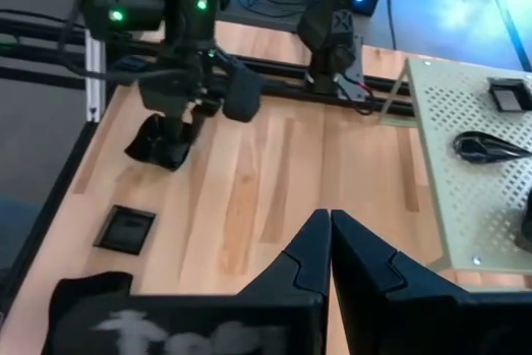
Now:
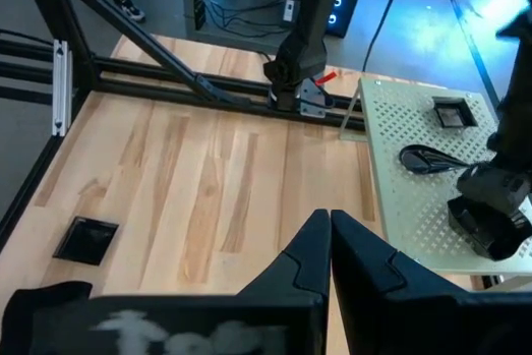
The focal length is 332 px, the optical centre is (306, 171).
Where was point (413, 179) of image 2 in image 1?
[469, 169]
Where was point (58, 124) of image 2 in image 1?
[92, 110]
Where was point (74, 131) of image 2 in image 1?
[109, 117]
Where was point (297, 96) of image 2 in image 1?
[335, 78]
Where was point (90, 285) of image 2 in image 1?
[130, 275]
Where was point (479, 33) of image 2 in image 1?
[517, 8]
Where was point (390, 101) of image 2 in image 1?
[440, 83]
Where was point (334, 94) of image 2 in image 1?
[372, 75]
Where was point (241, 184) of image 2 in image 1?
[278, 172]
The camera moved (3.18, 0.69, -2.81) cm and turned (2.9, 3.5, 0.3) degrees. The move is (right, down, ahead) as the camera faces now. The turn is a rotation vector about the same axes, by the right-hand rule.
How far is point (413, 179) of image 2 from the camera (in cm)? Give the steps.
Same point in image 1: (469, 169)
Lens distortion: small
Corrected for the turn = (469, 169) rotated by (-2.9, -3.5, -0.3) degrees = (445, 185)
Shift in x = 445 − 413 = 32 px
Pixels from centre = 445 − 306 = 139 px
Depth = (focal length × move right − pixels from centre × move ahead) / shift = (332 × 3.18 − 139 × (-2.81)) / 32 = (1055.76 − (-390.59)) / 32 = 1446.35 / 32 = 45.2 cm
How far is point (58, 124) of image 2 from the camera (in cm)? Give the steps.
Same point in image 1: (92, 110)
Lens distortion: small
Corrected for the turn = (92, 110) rotated by (-2.9, -3.5, -0.3) degrees = (64, 126)
Shift in x = 64 − 58 = 6 px, too small to triangulate
Depth by eye ≈ 54.4 cm
